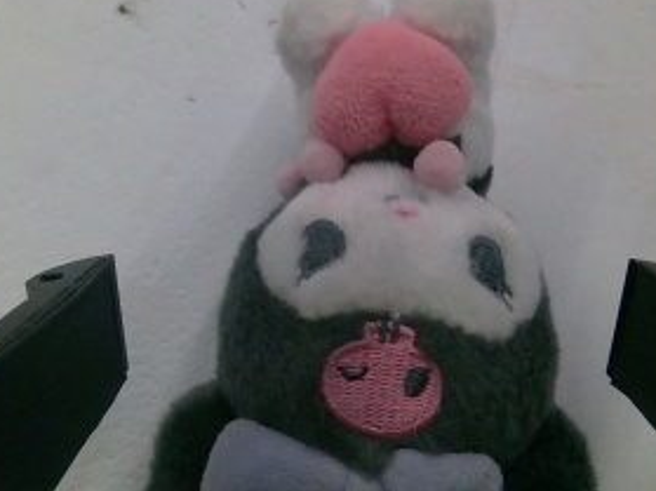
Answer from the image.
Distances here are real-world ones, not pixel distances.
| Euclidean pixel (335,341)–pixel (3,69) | 15.1 cm. |
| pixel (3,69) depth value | 16.1 cm. |
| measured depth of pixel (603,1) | 16.4 cm. |
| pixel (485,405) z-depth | 8.2 cm. |
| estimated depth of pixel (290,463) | 8.2 cm. |
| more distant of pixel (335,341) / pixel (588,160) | Pixel (588,160). |
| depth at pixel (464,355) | 8.2 cm. |
